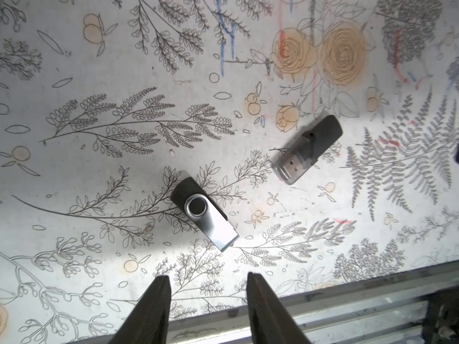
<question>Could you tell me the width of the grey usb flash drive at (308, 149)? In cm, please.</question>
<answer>About 1.8 cm.</answer>
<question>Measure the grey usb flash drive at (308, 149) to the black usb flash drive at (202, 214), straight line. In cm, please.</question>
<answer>About 8.4 cm.</answer>
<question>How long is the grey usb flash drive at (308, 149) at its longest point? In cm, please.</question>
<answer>About 5.6 cm.</answer>
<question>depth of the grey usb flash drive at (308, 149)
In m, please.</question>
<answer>About 0.134 m.</answer>
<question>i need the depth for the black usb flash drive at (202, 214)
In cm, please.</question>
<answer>About 12.9 cm.</answer>
